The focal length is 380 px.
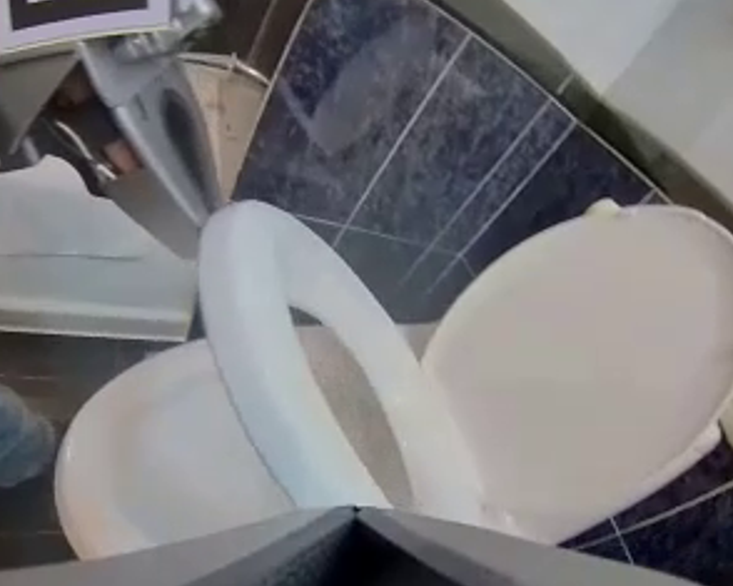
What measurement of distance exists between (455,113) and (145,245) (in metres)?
0.608

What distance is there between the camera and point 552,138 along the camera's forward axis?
0.710 meters

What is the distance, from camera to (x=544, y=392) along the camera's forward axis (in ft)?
1.497

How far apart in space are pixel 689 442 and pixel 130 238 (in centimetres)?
88.2

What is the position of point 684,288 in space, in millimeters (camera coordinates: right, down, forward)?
(375, -11, 370)

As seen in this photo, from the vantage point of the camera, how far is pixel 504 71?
564 millimetres

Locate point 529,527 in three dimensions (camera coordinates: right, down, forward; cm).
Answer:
(23.3, 32.7, 45.0)

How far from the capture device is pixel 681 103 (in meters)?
0.516

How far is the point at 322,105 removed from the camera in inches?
21.04

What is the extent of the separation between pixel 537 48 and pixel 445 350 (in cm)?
52.3

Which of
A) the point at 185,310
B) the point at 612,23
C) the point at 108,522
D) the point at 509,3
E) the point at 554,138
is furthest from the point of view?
the point at 185,310

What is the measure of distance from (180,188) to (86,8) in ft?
0.298

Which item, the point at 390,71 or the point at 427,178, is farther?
the point at 427,178

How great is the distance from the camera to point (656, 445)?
1.120 feet

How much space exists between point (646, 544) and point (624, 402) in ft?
1.163

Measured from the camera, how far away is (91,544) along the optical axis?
0.820 ft

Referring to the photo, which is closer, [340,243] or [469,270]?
[340,243]

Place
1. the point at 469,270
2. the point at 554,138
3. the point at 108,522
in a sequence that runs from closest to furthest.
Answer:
the point at 108,522 < the point at 554,138 < the point at 469,270

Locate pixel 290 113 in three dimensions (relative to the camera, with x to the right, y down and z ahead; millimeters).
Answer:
(-111, -268, 528)

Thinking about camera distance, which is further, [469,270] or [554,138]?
[469,270]

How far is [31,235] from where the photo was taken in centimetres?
54.4

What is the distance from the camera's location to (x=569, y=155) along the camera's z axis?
70.5 centimetres

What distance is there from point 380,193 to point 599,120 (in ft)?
1.523
